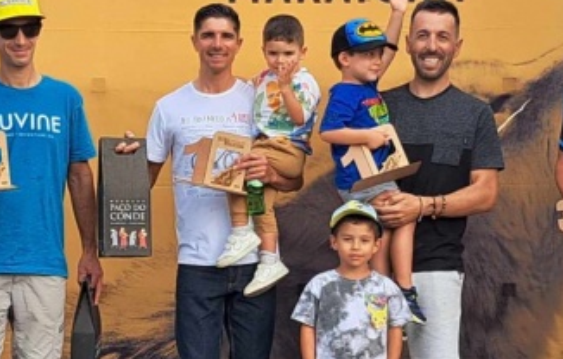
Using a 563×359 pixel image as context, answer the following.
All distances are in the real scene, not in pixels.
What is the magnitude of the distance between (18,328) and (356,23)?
63.9 inches

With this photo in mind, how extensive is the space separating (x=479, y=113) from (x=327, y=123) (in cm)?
57

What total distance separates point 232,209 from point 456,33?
40.9 inches

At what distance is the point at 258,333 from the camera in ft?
20.9

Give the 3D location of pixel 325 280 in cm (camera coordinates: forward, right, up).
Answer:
(607, 15, -35)

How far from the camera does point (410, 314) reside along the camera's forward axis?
19.9 ft

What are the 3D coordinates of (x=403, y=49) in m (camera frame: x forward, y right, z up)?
(6.99, 0.49, 0.52)

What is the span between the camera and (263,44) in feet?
21.7

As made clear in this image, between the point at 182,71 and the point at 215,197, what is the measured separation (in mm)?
791

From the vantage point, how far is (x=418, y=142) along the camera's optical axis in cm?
635

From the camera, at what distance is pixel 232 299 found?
6412mm

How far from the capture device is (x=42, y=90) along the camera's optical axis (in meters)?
6.25

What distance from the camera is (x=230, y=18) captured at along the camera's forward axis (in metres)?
6.39

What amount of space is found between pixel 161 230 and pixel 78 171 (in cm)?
73

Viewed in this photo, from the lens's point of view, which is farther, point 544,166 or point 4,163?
point 544,166

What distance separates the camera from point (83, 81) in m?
6.96

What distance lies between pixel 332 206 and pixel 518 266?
78cm

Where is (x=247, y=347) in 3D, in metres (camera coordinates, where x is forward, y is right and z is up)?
(6.38, -0.12, -0.62)

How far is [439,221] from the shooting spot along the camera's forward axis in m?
6.33
